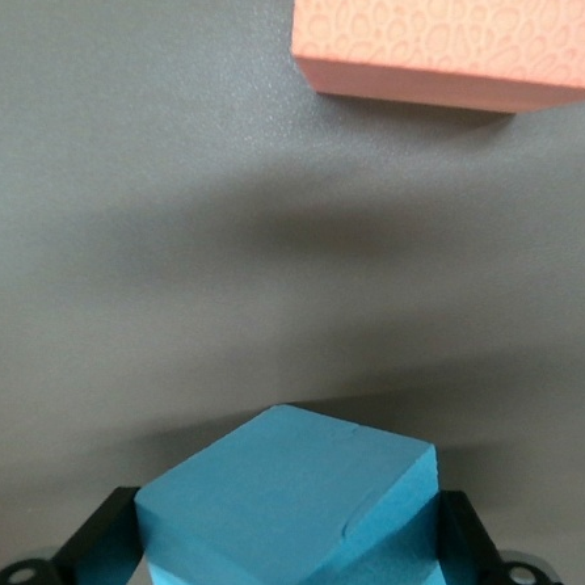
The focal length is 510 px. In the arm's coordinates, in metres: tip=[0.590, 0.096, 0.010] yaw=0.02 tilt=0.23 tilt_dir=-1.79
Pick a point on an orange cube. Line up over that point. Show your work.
Orange cube: at (484, 49)
Going straight down, the gripper lands at: (298, 465)
Offset right in the picture ≈ 0.043 m
Offset up in the picture ≈ 0.126 m
Picture right, in the arm's axes = (cos(yaw), sin(yaw)) = (cos(0.02), sin(0.02)) = (1.000, 0.020)
Picture up, in the arm's axes = (-sin(yaw), cos(yaw)) = (-0.020, 1.000)
Move = offset right × picture right + offset up × picture up = 0.043 × (1.000, 0.020) + 0.126 × (-0.020, 1.000) = (0.040, 0.127) m
Target = tip + move = (0.590, 0.096) + (0.040, 0.127) = (0.630, 0.223) m
Distance to move = √(0.040² + 0.127²) = 0.133 m
Lined up before moving (within 0.02 m)? 0.133 ≥ 0.02, so no
